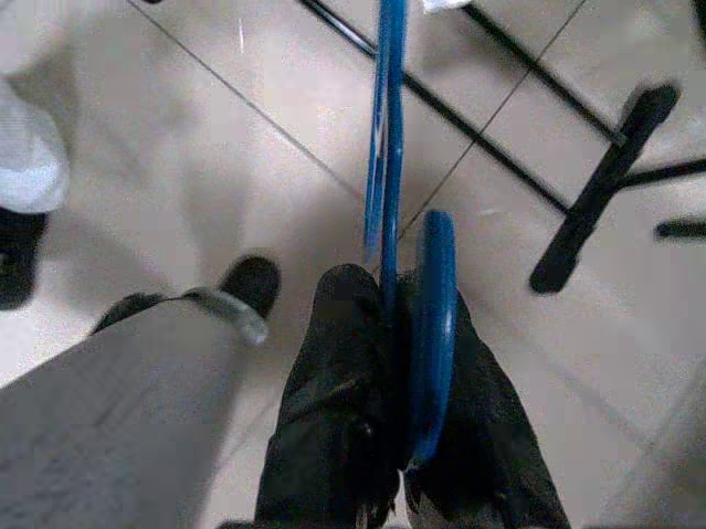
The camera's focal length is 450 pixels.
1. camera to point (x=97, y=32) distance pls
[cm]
Point (x=97, y=32) sits about 56.9 cm away.
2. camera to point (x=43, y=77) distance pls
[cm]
Point (x=43, y=77) sits about 56.1 cm away.
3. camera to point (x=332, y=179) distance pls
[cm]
Point (x=332, y=179) sits about 61.9 cm away.
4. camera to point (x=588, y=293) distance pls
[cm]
Point (x=588, y=293) sits about 69.0 cm away.
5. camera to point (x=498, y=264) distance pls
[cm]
Point (x=498, y=264) sits about 65.8 cm away.
